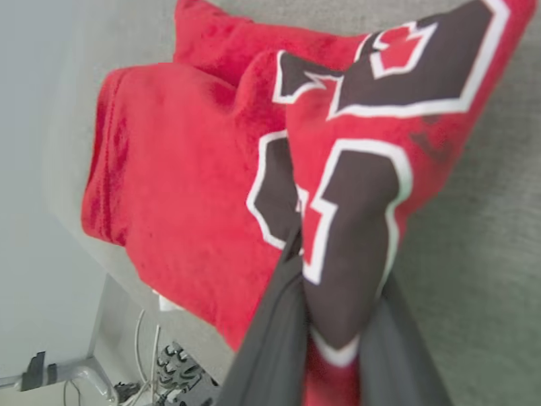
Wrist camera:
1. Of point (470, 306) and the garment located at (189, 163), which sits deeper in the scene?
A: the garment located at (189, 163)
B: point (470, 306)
A
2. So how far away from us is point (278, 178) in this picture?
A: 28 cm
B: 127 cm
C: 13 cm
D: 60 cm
C
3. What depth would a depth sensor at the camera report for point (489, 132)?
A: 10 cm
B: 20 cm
A
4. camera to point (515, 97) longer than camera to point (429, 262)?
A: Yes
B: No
B
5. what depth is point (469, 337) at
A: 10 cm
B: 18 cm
A
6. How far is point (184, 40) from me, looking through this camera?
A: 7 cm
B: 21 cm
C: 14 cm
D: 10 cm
B
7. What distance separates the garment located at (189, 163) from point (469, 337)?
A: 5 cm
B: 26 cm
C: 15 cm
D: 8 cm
C
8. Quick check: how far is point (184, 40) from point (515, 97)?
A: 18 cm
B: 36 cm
A
